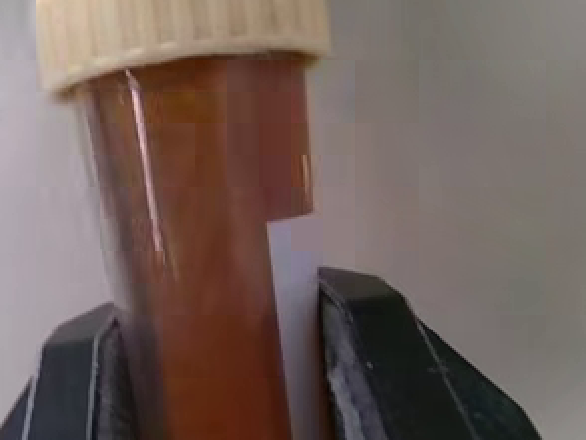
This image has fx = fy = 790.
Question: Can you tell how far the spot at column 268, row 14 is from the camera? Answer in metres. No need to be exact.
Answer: 0.08 metres

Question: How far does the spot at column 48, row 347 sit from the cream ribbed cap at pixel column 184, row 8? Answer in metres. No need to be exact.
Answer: 0.04 metres

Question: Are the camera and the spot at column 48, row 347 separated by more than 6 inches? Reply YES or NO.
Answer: NO

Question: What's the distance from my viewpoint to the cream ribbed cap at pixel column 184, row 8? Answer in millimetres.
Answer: 79 millimetres

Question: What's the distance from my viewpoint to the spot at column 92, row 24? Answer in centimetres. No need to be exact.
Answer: 8 centimetres

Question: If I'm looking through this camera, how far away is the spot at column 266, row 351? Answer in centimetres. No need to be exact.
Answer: 8 centimetres

